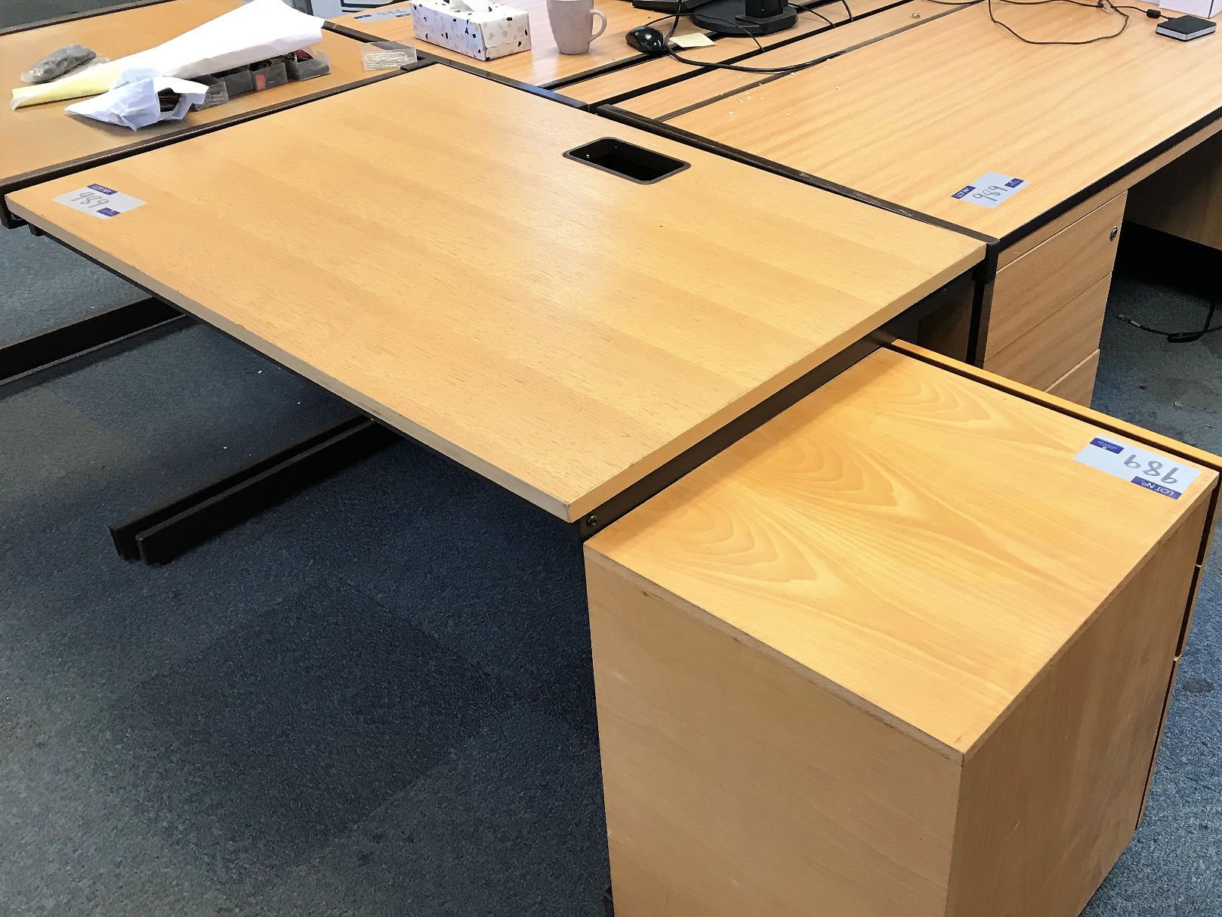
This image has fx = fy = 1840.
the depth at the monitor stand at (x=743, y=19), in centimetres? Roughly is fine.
353 centimetres.
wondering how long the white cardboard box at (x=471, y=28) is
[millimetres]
218 millimetres.
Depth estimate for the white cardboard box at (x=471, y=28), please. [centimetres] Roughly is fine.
336 centimetres.
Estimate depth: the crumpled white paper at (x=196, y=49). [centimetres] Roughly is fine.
315 centimetres.
